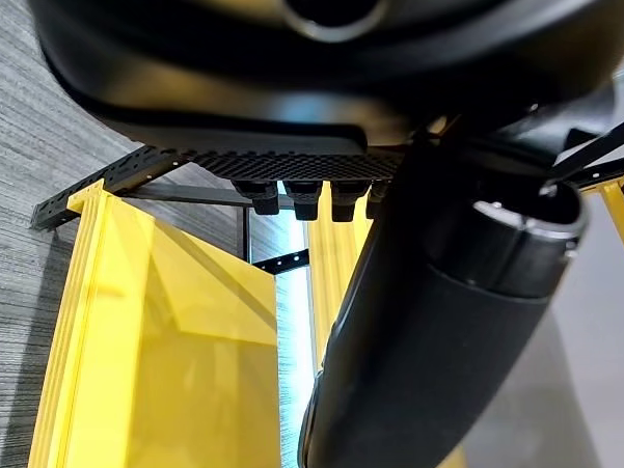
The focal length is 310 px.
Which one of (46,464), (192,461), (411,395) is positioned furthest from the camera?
(192,461)

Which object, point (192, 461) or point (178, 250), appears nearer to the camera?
point (192, 461)

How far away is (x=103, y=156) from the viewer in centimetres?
73.0

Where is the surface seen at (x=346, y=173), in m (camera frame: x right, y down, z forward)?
(0.011, -0.019, 0.102)

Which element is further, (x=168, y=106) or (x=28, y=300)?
(x=28, y=300)

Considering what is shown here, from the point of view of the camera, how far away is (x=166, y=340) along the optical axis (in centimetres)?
51.5

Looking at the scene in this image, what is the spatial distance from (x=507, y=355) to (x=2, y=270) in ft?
2.334

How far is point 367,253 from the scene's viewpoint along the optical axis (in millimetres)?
79

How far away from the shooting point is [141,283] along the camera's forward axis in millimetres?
512

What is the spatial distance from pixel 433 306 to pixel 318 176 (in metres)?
0.060

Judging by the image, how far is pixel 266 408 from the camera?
662mm

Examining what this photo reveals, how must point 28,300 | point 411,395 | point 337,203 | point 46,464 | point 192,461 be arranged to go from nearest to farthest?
point 411,395 < point 337,203 < point 46,464 < point 192,461 < point 28,300

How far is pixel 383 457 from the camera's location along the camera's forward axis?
8.4 cm

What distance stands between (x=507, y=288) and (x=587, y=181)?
71.4 cm

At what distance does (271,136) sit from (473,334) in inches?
2.28

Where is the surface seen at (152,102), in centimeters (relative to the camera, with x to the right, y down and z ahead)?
(-2.7, -2.2, 5.5)

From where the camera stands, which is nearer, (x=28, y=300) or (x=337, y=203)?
(x=337, y=203)

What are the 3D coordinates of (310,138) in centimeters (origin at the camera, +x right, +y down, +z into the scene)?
(0.0, -1.8, 6.1)

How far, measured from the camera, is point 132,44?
0.158 ft

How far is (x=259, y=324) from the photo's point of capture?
28.58 inches

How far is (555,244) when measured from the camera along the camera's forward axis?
5.5 centimetres

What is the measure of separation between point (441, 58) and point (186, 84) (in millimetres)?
40

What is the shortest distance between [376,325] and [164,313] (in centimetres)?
53.3
